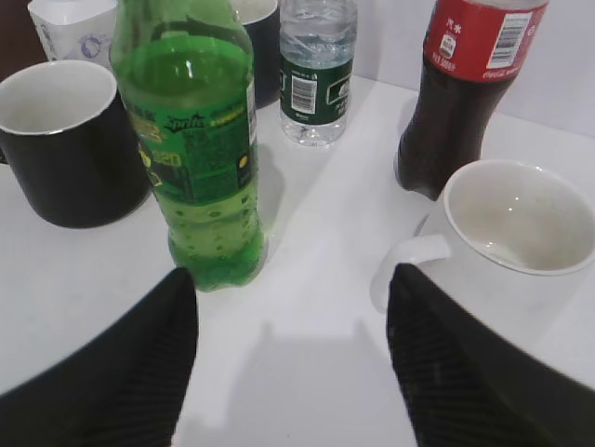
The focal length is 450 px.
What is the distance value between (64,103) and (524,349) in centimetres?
34.1

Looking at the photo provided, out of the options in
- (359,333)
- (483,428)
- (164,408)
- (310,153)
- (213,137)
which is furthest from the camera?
(310,153)

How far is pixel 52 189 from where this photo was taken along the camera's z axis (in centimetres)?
29.2

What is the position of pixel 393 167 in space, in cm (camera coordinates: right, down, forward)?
(7.5, -3.1, 36.4)

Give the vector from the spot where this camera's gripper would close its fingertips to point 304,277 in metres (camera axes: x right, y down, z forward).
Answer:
(0.004, 0.021, 0.174)

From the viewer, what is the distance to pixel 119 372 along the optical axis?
7.4 cm

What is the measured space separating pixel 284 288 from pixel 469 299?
4.42 inches

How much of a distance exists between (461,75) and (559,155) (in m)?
0.17

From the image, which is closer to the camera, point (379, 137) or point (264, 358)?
point (264, 358)

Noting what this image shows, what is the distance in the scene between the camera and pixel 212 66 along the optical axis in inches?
6.95

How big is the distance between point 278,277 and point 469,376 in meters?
0.23

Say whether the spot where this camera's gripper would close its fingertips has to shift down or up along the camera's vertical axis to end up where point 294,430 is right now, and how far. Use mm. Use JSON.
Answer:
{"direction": "down", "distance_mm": 90}

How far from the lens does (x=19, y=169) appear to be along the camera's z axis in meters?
0.28

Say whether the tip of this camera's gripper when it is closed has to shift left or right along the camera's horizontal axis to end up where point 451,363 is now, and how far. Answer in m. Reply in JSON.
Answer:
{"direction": "right", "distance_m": 0.028}

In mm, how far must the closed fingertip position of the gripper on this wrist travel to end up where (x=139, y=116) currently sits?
107

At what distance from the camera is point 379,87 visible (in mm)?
439

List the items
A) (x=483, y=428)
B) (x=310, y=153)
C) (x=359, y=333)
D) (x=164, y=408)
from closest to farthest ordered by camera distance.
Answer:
(x=483, y=428), (x=164, y=408), (x=359, y=333), (x=310, y=153)

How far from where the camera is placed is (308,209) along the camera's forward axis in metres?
0.33

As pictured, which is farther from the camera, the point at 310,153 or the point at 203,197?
the point at 310,153

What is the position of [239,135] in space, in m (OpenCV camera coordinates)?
(-0.027, -0.032, 0.203)

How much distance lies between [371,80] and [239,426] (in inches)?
13.03

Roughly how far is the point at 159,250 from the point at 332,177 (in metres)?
0.14

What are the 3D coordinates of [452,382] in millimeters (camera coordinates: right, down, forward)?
(26, 30, 80)

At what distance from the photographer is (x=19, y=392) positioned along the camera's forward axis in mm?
68

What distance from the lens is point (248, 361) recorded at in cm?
26.0

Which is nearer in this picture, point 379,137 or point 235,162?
point 235,162

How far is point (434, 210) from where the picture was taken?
0.25 m
